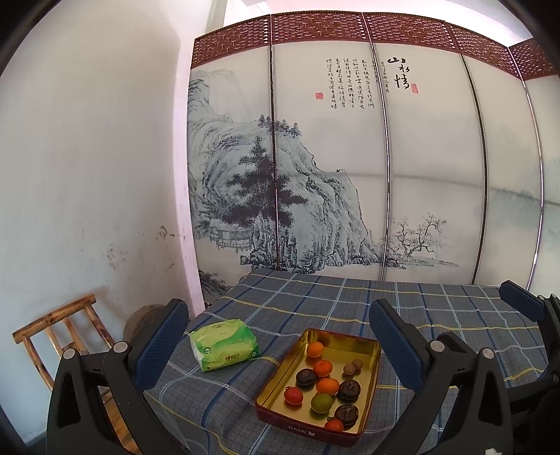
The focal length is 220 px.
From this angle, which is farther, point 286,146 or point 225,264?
point 225,264

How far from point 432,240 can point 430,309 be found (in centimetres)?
37.0

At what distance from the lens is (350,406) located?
26.1 cm

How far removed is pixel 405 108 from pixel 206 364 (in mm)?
1125

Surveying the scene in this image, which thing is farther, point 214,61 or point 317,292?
point 214,61

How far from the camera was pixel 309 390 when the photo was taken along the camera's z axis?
0.330 meters

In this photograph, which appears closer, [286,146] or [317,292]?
[317,292]

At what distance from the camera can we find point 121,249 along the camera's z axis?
79.5 centimetres

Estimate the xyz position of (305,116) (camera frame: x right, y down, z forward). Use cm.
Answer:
(11.7, -52.9, 82.9)

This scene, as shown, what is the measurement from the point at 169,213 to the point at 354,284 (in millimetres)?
988

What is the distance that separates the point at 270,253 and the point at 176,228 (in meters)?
0.560

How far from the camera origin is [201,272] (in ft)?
3.915

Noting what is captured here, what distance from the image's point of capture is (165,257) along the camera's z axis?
1061mm

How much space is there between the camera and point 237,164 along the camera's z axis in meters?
0.967

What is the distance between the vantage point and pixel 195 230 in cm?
113.1

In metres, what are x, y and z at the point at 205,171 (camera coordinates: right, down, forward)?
(-0.375, -0.340, 1.024)

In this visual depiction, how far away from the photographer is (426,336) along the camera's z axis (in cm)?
42.0

